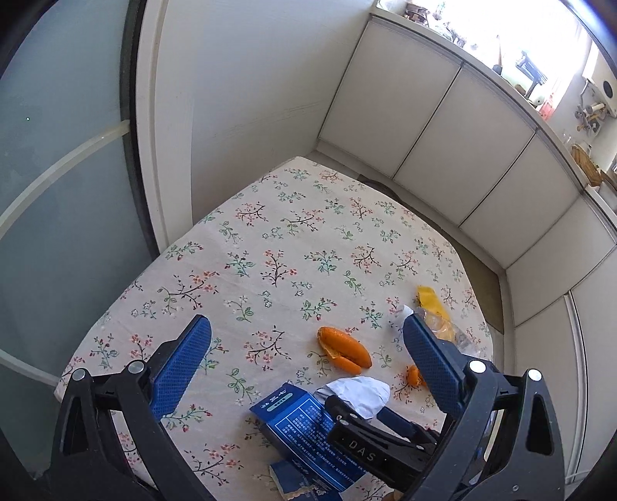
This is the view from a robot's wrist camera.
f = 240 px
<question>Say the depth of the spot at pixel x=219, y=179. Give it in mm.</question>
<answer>The distance between the lens and the spot at pixel x=219, y=179 is 559 mm.</answer>
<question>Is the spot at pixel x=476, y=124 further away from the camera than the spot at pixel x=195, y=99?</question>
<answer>yes</answer>
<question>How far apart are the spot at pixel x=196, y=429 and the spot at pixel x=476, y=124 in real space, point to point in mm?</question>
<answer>The Euclidean distance from the spot at pixel x=196, y=429 to the spot at pixel x=476, y=124 measures 1153 mm.</answer>
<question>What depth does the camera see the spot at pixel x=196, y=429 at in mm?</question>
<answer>The spot at pixel x=196, y=429 has a depth from the camera of 178 mm.</answer>
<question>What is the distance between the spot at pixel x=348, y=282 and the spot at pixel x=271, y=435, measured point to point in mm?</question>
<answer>The real-world distance between the spot at pixel x=348, y=282 and the spot at pixel x=271, y=435 is approximately 244 mm.</answer>
